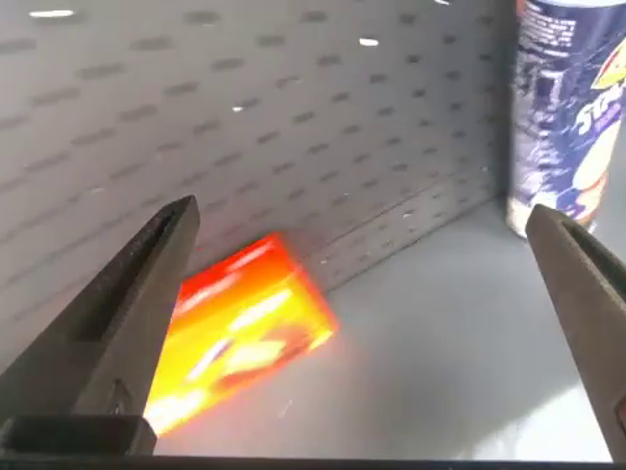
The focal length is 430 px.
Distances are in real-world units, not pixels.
How far is it from pixel [472, 402] over to pixel [600, 383]? A rough figure will do.
215 mm

Relative to the camera, is pixel [600, 383] nearer than pixel [90, 65]? Return a boolean.
True

Could you estimate how far pixel [318, 404] is from the camera? A rough figure will do.
309 mm

From where the camera stands, is pixel [116, 364] or pixel [335, 313] closer?
Pixel [116, 364]

Depth of pixel [472, 402] from the viewer? A rough figure will do.
282 mm

In this picture, how far from the camera is pixel [180, 103]? A rough figure will do.
217 mm

